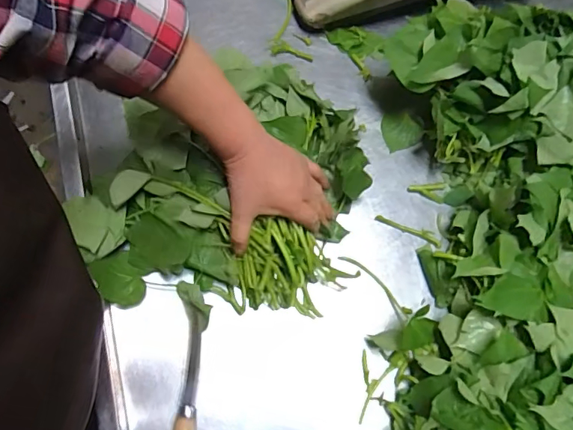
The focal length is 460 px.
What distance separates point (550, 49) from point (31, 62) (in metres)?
0.50

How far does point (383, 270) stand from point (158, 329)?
41.5 cm

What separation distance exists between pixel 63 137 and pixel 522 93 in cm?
49.6

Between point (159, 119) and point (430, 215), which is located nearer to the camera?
point (159, 119)

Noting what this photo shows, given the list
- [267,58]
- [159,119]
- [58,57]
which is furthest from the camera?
[267,58]

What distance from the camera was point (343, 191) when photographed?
0.52 meters

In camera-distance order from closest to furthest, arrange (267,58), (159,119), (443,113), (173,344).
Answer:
1. (159,119)
2. (443,113)
3. (267,58)
4. (173,344)

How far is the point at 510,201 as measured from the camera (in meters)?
0.50

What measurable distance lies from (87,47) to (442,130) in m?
0.38

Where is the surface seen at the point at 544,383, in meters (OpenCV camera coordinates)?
(0.228, 0.150, 0.428)

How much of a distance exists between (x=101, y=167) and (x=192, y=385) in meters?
0.27

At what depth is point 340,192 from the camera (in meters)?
0.53

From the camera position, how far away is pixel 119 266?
50.5 centimetres

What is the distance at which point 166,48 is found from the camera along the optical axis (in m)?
0.34

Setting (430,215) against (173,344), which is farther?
(173,344)

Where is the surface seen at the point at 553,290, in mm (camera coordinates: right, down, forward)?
(272, 77, 494)

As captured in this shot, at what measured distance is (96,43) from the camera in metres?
0.32

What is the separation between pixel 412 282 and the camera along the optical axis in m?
0.55

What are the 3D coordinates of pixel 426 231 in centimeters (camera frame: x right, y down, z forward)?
(16.3, 1.9, 55.4)

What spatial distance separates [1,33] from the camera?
0.861 ft

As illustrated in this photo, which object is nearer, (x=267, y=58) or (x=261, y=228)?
(x=261, y=228)

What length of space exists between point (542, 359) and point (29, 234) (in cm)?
45.6

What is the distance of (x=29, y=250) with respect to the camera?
0.27 m
